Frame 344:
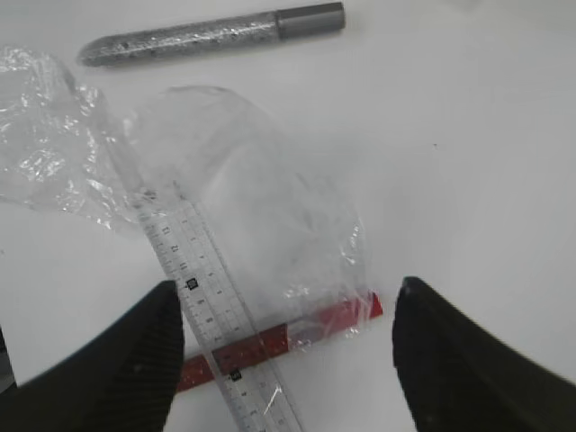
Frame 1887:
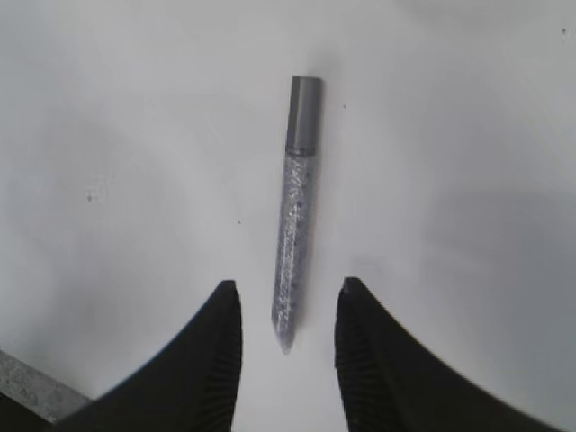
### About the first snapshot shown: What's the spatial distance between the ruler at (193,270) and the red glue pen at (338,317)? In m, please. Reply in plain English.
It's about 0.080 meters.

